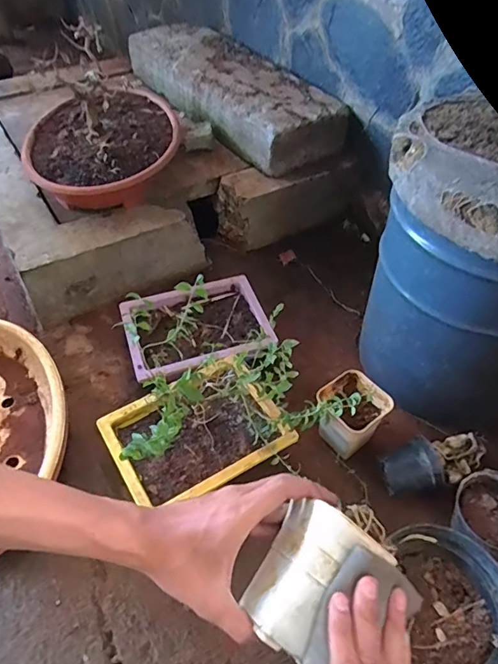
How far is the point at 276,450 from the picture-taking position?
2.033ft

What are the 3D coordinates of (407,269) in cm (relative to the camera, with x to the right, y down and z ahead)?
(20.3, -7.9, 59.8)

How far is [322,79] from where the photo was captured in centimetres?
98.9

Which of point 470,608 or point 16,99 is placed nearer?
point 470,608

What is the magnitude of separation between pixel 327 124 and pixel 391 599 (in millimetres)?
845

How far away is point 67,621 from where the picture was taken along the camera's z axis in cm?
54.4

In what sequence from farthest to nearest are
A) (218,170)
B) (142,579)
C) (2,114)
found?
1. (2,114)
2. (218,170)
3. (142,579)

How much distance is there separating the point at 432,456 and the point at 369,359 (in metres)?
0.190

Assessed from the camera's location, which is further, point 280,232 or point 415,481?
point 280,232

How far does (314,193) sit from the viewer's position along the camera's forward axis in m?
0.972

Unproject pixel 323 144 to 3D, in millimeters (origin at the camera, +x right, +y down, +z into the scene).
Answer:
(153, -388, 962)

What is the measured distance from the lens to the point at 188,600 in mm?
357

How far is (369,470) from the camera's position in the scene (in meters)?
0.693

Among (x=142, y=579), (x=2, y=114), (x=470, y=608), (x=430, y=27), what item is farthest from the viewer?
(x=2, y=114)

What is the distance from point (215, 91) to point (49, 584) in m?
0.923

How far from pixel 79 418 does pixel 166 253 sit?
0.334m

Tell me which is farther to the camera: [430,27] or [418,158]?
[430,27]

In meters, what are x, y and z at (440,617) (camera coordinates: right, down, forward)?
(0.203, 0.303, 0.493)

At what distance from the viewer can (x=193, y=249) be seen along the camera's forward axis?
0.896 metres

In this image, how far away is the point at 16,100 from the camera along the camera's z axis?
3.624 feet

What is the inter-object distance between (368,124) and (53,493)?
87.1 cm

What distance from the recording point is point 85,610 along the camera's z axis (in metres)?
0.553

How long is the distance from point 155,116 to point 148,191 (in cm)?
20.6
